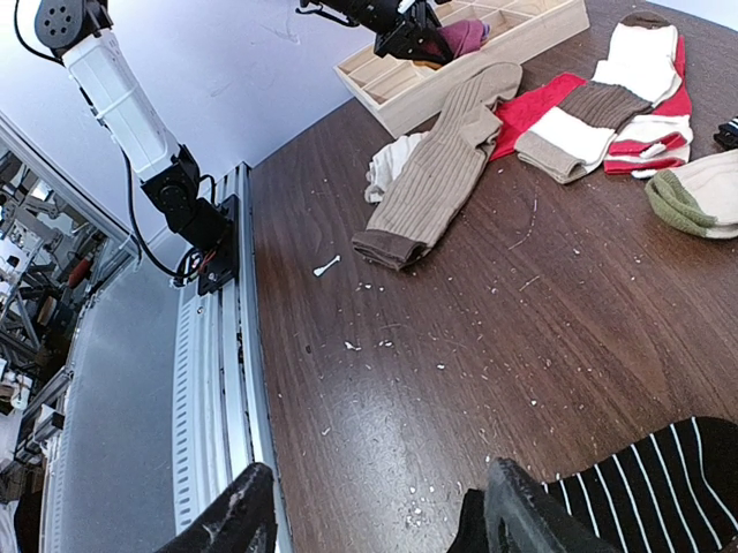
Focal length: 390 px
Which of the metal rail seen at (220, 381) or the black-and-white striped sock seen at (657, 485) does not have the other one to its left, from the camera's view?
The metal rail
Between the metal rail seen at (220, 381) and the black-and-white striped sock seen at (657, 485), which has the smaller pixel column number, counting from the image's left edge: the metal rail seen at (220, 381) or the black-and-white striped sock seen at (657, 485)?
The metal rail
